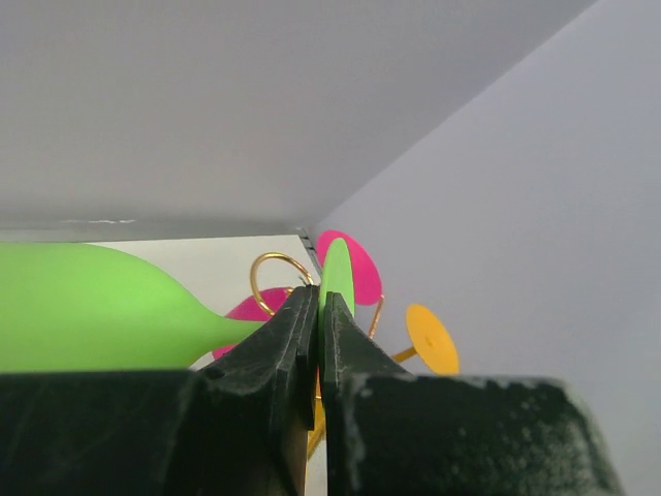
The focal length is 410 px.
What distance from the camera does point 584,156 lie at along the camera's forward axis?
2.229 feet

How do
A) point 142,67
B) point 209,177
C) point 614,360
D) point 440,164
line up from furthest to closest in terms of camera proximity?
point 440,164 → point 614,360 → point 209,177 → point 142,67

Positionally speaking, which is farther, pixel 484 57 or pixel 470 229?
pixel 470 229

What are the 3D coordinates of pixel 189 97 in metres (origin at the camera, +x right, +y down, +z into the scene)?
(-0.165, -0.175, 0.455)

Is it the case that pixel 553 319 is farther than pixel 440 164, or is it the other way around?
pixel 440 164

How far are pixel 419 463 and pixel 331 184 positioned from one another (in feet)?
2.705

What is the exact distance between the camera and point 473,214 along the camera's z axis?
787 mm

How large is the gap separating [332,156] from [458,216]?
0.280 metres

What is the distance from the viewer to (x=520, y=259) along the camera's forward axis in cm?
74.4

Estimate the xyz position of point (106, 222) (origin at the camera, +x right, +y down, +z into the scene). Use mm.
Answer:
(-341, -44, 600)

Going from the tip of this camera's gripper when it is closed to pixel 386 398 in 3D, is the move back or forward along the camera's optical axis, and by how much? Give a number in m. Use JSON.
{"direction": "back", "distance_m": 0.117}

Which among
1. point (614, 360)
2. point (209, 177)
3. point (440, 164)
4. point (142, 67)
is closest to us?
point (142, 67)

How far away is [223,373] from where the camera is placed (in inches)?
2.89

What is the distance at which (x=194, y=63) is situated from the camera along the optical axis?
1.368 ft

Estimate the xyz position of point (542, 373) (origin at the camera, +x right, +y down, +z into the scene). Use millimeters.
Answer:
(378, 221, 729)

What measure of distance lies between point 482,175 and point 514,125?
0.339ft

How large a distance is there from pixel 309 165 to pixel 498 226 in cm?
37.2

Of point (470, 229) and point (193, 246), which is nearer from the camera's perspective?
point (193, 246)

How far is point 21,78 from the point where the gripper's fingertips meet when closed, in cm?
37.6

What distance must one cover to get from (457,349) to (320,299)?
2.468 ft

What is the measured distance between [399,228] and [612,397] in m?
0.487

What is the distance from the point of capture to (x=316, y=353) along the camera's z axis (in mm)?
109

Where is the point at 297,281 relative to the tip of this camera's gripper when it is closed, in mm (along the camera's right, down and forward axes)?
(-73, 46, 696)

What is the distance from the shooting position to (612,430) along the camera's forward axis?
675 millimetres

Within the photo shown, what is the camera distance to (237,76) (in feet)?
1.505

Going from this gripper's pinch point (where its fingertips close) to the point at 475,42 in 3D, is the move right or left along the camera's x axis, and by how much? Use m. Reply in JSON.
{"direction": "right", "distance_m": 0.217}

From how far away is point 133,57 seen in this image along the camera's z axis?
1.242 ft
